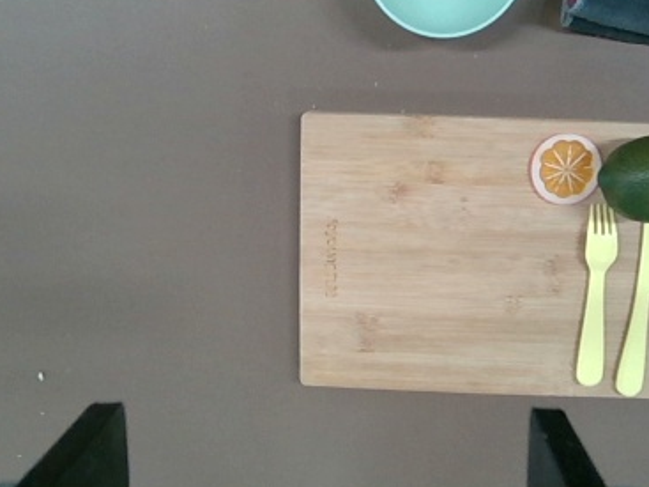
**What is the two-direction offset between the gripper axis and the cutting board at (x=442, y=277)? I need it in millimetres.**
Right by 68 millimeters, down by 72 millimeters.

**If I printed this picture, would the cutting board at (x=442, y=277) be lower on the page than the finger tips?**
No.

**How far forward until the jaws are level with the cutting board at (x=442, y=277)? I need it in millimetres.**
Roughly 401 millimeters.

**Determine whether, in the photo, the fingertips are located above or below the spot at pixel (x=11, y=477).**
Above.

